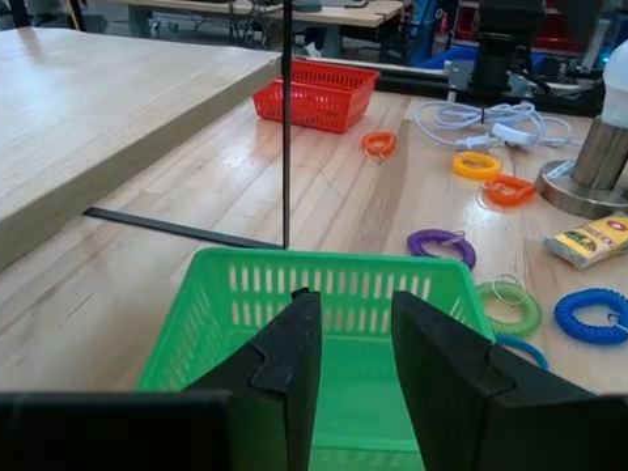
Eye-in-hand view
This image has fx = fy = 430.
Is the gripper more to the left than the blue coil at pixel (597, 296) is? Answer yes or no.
yes

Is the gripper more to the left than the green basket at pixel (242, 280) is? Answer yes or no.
no

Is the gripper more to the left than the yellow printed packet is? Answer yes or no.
yes

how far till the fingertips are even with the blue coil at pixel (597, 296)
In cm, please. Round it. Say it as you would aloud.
seventeen centimetres

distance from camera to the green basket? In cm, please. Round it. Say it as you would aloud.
twenty-five centimetres

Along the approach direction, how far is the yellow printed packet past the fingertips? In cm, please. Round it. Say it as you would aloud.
twenty-two centimetres

